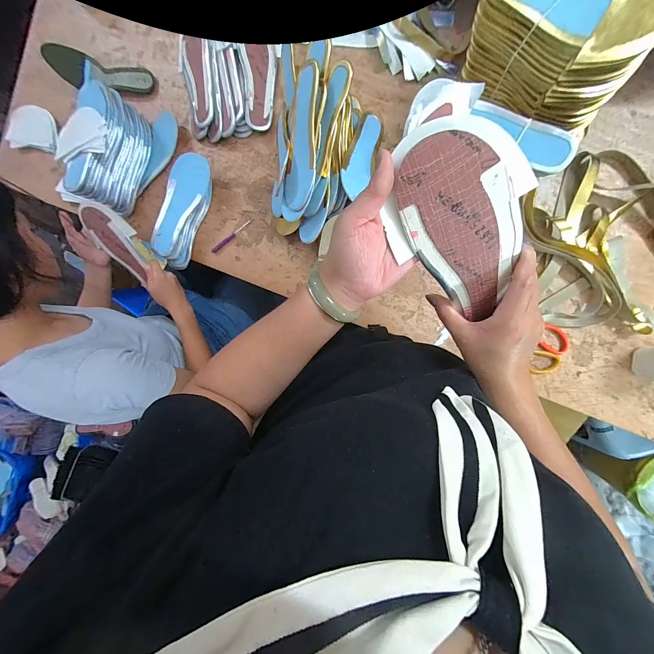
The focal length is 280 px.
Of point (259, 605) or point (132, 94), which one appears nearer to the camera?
point (259, 605)

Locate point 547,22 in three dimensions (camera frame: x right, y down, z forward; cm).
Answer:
(33.9, -46.8, 42.9)

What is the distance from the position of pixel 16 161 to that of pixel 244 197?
64.9cm

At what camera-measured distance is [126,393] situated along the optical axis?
1.620 ft

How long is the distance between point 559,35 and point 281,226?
56.3cm

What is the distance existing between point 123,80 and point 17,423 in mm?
1733

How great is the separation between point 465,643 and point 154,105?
1.048 metres

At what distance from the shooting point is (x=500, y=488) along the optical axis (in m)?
0.160

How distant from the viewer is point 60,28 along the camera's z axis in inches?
29.69

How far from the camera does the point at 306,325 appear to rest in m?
0.292

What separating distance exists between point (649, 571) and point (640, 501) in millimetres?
555

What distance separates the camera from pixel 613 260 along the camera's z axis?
22.29 inches

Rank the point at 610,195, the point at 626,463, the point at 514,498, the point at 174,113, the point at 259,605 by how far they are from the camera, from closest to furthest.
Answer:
the point at 259,605, the point at 514,498, the point at 610,195, the point at 174,113, the point at 626,463

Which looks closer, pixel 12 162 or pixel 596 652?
pixel 596 652

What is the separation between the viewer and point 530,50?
18.30 inches

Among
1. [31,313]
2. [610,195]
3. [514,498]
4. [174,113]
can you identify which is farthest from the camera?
[174,113]

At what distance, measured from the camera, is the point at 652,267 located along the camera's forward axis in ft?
1.904

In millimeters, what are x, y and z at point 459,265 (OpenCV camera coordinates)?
(124, -57, 262)

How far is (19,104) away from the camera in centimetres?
77.7

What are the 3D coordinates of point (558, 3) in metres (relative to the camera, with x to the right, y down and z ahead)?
(0.352, -0.493, 0.425)

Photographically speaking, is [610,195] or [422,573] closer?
[422,573]

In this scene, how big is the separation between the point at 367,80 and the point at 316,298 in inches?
26.10

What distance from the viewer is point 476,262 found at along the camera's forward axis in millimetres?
260
